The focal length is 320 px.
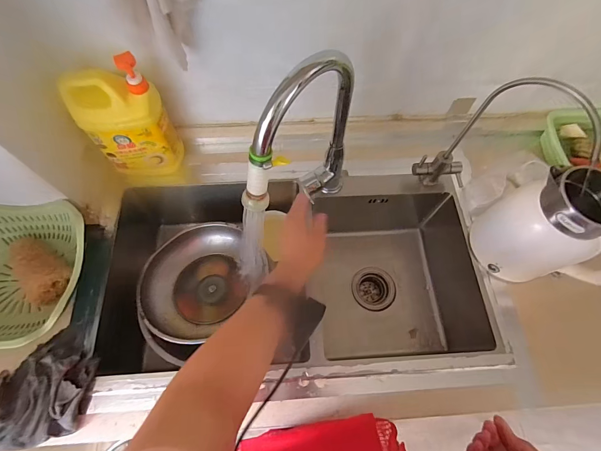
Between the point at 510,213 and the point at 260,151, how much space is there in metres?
0.485

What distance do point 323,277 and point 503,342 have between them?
39.8 cm

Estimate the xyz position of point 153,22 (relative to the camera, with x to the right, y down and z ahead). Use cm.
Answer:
(-21.0, -28.9, 45.7)

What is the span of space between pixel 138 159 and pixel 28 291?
31.3 cm

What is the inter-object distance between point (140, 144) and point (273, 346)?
468 mm

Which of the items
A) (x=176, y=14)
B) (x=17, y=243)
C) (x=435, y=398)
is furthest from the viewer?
(x=17, y=243)

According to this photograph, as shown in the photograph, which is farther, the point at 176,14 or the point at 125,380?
the point at 125,380

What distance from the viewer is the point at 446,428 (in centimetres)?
120.1

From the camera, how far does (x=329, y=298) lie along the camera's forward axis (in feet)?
2.629

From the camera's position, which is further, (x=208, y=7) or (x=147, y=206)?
(x=147, y=206)

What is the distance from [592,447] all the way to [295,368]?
1443 mm

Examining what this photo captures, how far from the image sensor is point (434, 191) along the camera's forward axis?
2.441 feet

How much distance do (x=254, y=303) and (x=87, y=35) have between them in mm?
522

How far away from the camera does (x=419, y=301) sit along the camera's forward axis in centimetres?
81.3

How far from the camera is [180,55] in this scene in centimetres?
52.1

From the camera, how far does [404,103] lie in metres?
0.707

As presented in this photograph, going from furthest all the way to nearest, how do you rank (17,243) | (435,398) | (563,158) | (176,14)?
(563,158), (17,243), (435,398), (176,14)

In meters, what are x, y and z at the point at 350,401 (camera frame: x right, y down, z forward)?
(0.085, 0.299, 0.544)

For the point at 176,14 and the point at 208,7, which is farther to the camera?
the point at 208,7

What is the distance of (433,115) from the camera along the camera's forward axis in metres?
0.764

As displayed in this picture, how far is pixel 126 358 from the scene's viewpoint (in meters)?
0.688

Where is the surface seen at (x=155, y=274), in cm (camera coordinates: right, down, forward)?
(-29.7, 10.0, 65.7)

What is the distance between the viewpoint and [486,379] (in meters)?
0.558
